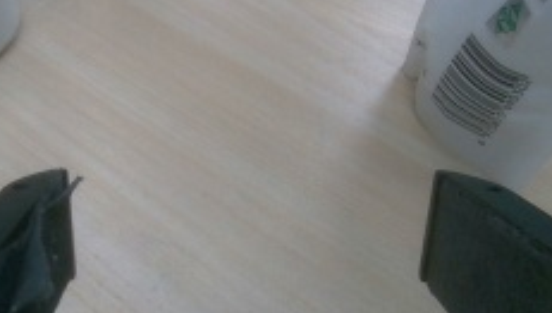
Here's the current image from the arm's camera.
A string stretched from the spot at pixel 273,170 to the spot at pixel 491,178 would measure 80 mm.
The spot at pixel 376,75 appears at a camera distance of 229 mm.
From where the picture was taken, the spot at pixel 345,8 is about 259 mm away.
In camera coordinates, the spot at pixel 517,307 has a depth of 80 mm.
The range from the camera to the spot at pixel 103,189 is 164 mm.
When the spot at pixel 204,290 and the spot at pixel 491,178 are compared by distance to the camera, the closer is the spot at pixel 204,290.
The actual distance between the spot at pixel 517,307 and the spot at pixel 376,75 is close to 160 mm.
